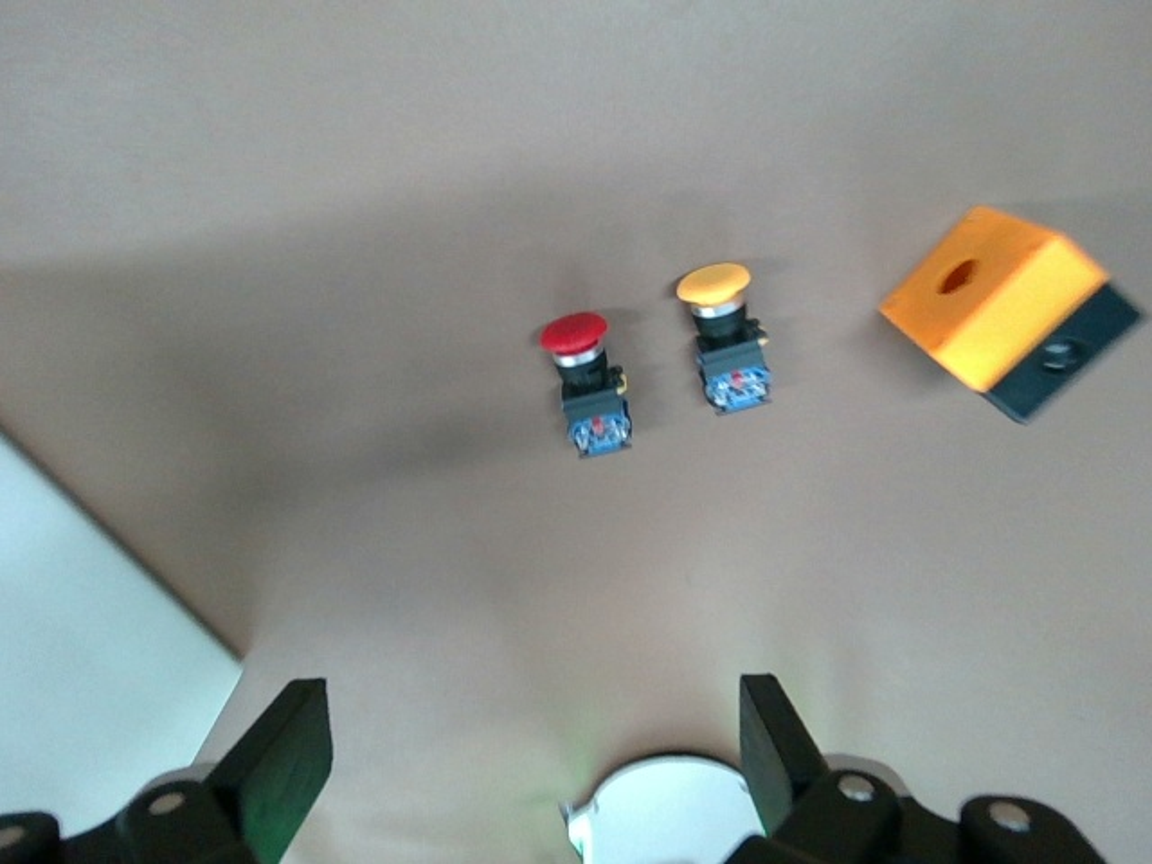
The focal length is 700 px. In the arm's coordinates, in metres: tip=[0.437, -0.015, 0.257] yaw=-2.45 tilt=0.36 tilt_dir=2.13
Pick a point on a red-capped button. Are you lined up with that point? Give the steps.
Red-capped button: pixel (573, 333)
Spot straight below the gripper: (575, 345)
Error right in the picture: about -0.001 m
Error up in the picture: about 0.005 m
Picture right, in the arm's axes = (cos(yaw), sin(yaw)) = (cos(-2.45), sin(-2.45)) = (-0.770, -0.638)
Picture up, in the arm's axes = (-sin(yaw), cos(yaw)) = (0.638, -0.770)
Move = error right * picture right + error up * picture up = -0.001 * (-0.770, -0.638) + 0.005 * (0.638, -0.770) = (0.004, -0.003) m
Goal = tip + move = (0.437, -0.015) + (0.004, -0.003) = (0.441, -0.018) m
Length of the move = sqrt(0.004^2 + (-0.003)^2) = 0.005 m
Lined up (within 0.02 m)? 0.005 < 0.02, so yes
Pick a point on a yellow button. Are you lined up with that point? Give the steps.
Yellow button: pixel (710, 287)
Spot straight below the gripper: (575, 345)
Error right in the picture: about 0.069 m
Error up in the picture: about 0.032 m
Picture right, in the arm's axes = (cos(yaw), sin(yaw)) = (cos(-2.45), sin(-2.45)) = (-0.770, -0.638)
Picture up, in the arm's axes = (-sin(yaw), cos(yaw)) = (0.638, -0.770)
Move = error right * picture right + error up * picture up = 0.069 * (-0.770, -0.638) + 0.032 * (0.638, -0.770) = (-0.033, -0.069) m
Goal = tip + move = (0.437, -0.015) + (-0.033, -0.069) = (0.404, -0.084) m
Length of the move = sqrt((-0.033)^2 + (-0.069)^2) = 0.076 m
Lined up (within 0.02 m)? 0.076 >= 0.02, so no
